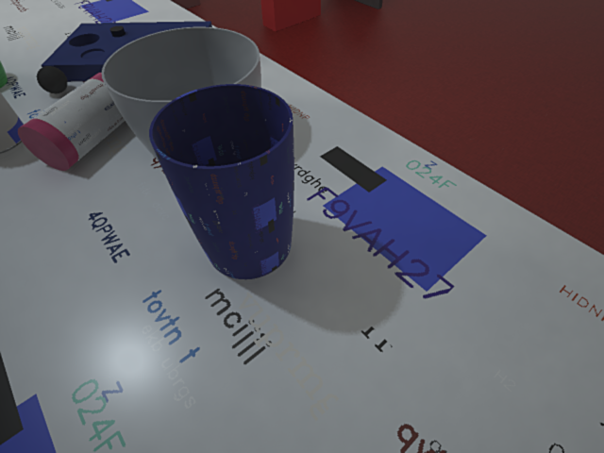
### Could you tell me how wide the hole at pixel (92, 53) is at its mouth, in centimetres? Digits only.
3

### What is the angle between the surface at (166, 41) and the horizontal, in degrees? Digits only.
89

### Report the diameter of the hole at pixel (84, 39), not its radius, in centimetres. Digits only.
5

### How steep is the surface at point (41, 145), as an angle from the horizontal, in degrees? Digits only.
90

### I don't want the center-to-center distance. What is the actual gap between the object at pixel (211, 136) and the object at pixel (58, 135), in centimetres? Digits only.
18

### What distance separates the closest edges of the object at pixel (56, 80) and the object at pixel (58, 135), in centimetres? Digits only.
8

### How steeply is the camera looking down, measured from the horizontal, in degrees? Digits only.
51

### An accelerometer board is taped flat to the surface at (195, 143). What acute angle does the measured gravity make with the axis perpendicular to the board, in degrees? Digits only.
88

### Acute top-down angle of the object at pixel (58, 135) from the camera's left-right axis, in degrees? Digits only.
69

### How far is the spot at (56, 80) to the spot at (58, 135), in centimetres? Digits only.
18

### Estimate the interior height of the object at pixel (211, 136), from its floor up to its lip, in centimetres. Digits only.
12

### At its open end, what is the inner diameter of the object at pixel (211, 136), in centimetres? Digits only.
9

